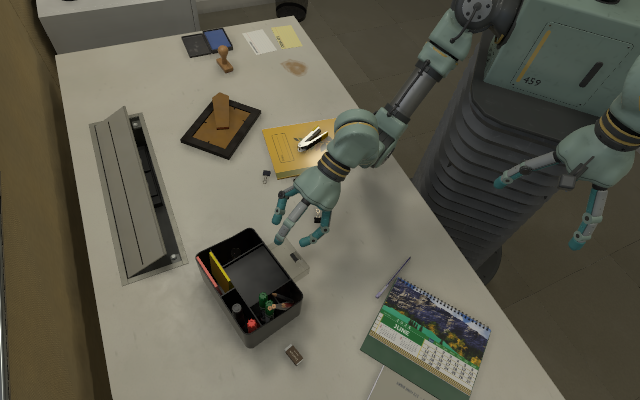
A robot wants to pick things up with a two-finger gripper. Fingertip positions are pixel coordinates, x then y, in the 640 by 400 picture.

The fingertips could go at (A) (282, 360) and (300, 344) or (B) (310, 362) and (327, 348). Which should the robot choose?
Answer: A

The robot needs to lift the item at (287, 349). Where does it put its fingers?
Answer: [[285, 362], [302, 346]]

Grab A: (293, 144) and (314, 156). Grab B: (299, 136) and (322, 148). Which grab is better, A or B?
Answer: B

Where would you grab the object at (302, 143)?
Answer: [[301, 135], [322, 146]]

